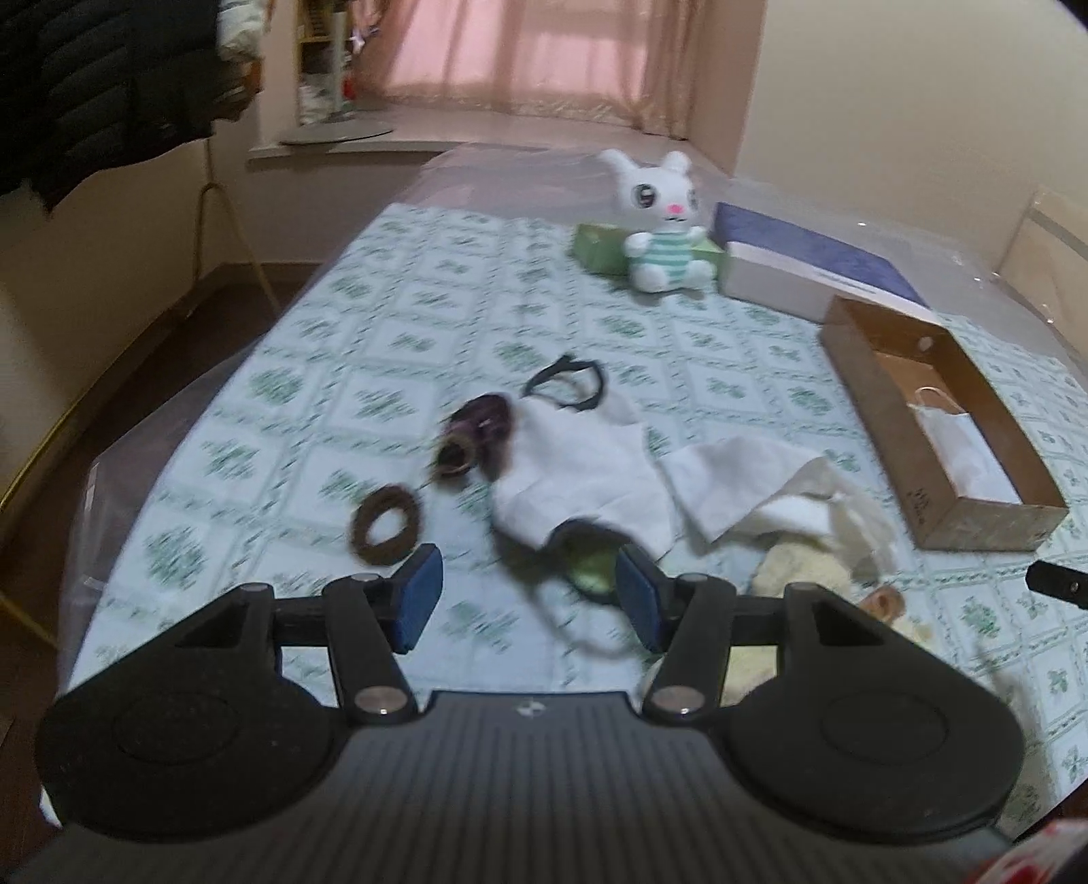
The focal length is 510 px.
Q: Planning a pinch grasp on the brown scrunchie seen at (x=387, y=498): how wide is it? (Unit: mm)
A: around 43 mm
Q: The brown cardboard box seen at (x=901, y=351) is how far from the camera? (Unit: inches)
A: around 22 in
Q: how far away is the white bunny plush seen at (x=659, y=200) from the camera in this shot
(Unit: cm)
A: around 53 cm
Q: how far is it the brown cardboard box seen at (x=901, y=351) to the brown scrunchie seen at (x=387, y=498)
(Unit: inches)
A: around 26 in
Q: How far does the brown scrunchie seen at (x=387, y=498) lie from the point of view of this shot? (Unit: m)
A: around 0.31 m
